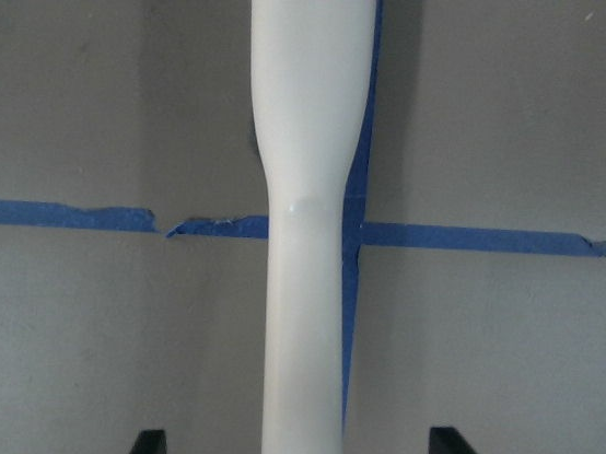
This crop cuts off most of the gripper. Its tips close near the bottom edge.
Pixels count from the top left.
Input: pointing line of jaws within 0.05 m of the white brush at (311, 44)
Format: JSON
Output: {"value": false}
